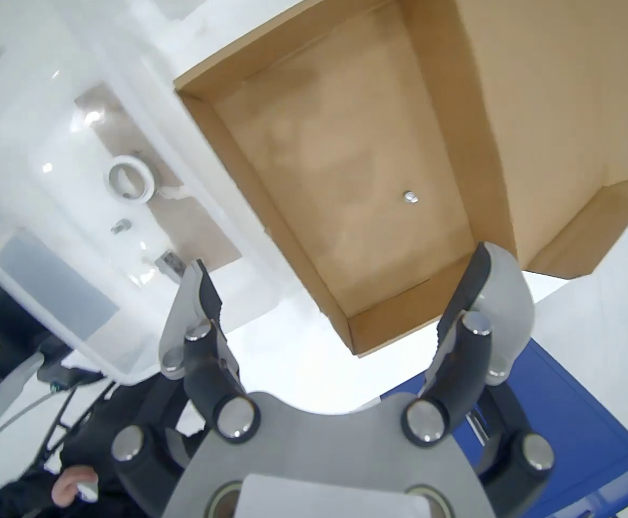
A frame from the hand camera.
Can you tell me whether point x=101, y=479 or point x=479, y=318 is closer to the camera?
point x=479, y=318

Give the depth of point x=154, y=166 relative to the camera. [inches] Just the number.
10.3

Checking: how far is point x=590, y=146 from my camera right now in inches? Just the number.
10.3

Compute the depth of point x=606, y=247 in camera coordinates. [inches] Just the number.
9.8

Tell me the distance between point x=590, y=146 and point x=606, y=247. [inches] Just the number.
4.8

